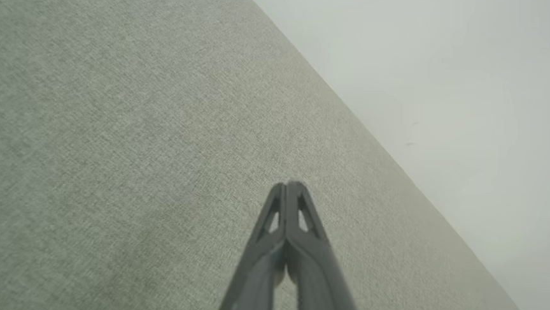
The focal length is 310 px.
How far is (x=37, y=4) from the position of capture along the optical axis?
178mm

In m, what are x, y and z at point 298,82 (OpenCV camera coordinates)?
(0.028, -0.083, 0.360)

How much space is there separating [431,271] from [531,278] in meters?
0.672

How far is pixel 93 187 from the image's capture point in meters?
0.144

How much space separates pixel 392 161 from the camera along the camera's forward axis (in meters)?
0.451

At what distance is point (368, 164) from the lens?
36.1cm

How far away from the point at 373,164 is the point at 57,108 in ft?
1.051

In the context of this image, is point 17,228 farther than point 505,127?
No

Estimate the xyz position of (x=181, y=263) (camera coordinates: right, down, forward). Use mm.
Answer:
(-48, 55, 152)

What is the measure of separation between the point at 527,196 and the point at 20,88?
845 millimetres

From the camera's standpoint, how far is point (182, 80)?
21.9 centimetres

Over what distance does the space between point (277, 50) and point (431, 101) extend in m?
0.376

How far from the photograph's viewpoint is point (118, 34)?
0.205 m

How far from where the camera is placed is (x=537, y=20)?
0.499 metres

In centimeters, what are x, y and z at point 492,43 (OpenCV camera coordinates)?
(38.0, -19.5, 53.0)

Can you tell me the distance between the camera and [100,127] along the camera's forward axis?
0.162 meters

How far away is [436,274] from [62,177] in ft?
1.171

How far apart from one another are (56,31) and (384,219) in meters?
0.300

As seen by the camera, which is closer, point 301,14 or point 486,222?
point 301,14

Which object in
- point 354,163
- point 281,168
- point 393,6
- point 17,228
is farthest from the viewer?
point 393,6

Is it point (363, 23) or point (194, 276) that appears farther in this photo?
point (363, 23)

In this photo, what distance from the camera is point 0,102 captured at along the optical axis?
13.8 cm

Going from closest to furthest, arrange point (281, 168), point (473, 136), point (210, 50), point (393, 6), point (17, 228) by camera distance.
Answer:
point (17, 228) < point (281, 168) < point (210, 50) < point (393, 6) < point (473, 136)
